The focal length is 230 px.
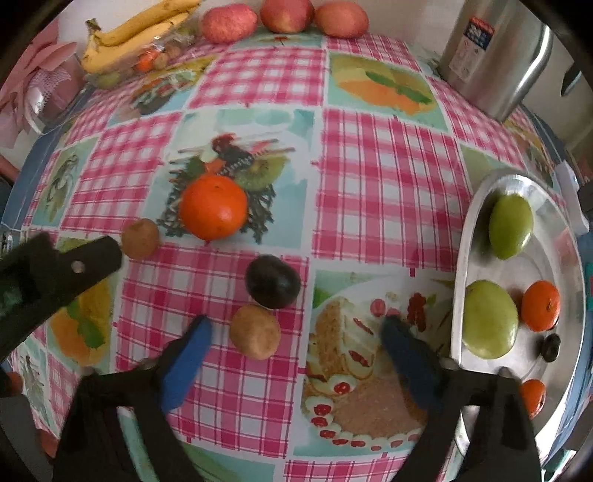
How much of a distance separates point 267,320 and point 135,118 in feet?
0.79

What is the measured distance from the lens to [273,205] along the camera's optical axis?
133mm

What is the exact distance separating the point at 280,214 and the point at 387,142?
9.8cm

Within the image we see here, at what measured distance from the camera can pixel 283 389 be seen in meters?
0.11

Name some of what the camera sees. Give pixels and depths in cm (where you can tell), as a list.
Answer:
- tan fruit (254, 336): 9.4 cm
- dark plum (272, 281): 10.0 cm
- small brown fruit (139, 238): 10.8 cm
- steel flask (493, 55)
- metal tray (463, 267): 8.9 cm

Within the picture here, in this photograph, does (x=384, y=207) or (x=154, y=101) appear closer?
(x=384, y=207)

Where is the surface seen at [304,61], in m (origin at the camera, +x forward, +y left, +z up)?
(0.172, -0.010, 0.199)

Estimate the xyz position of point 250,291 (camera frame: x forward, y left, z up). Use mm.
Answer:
(106, 21, -18)

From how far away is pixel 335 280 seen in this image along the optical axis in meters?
0.12

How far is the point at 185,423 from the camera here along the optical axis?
0.10 m

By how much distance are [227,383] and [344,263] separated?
0.09m

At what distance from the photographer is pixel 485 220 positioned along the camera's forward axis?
12.0cm

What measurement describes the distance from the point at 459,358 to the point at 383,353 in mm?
44

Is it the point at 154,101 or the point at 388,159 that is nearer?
the point at 388,159

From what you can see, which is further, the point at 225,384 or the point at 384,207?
the point at 384,207

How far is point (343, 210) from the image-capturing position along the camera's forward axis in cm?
13.2

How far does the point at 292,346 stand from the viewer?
0.11 meters

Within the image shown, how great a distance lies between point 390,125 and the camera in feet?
0.49
